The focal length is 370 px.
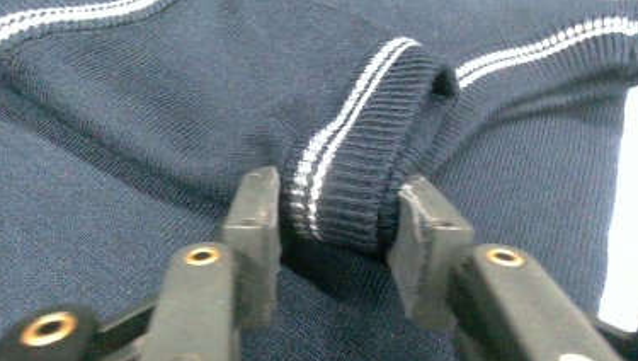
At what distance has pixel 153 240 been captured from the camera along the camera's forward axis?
12.1 centimetres

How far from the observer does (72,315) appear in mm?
57

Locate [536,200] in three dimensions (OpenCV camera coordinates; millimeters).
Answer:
(76, 7, 132)

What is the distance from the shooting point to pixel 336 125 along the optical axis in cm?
10.5

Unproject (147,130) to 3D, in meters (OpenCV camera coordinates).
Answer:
(-0.061, -0.018, 0.129)

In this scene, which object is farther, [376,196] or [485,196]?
[485,196]

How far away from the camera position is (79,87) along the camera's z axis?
0.441ft

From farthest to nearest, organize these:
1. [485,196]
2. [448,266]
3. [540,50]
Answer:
[540,50] > [485,196] > [448,266]

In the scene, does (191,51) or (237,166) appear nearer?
(237,166)

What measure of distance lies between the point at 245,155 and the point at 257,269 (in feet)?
0.149

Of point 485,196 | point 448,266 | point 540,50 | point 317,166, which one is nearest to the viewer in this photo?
point 448,266

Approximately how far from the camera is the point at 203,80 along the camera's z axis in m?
0.143

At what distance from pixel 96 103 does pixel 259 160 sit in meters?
0.071

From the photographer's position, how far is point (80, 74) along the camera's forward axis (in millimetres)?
138

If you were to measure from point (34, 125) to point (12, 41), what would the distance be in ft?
0.112

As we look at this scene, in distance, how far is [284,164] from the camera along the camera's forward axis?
10.2cm

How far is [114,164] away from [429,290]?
0.122 metres

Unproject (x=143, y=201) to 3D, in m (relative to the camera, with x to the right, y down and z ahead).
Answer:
(-0.063, 0.008, 0.130)

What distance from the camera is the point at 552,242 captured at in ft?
0.394

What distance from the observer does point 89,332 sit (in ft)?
0.180

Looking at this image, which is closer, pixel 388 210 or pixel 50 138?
pixel 388 210

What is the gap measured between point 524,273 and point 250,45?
0.133 m

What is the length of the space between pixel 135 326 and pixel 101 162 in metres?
0.098
